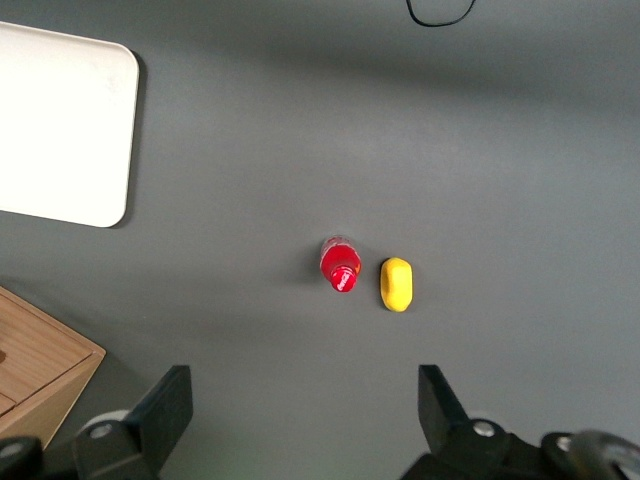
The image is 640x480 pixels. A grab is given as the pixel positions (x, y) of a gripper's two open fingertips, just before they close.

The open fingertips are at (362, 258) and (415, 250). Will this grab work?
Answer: No

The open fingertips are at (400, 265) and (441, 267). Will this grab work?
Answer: No

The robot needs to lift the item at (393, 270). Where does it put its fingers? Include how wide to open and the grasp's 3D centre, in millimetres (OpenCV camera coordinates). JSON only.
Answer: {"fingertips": [[374, 282], [415, 282]], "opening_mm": 64, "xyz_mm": [107, 65, 592]}

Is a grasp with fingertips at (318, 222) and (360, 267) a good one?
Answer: No

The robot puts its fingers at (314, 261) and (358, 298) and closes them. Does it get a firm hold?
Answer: Yes

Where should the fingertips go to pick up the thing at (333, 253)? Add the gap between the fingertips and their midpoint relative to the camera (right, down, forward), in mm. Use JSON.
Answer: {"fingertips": [[320, 275], [361, 263]], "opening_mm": 50, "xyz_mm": [19, 33, 445]}

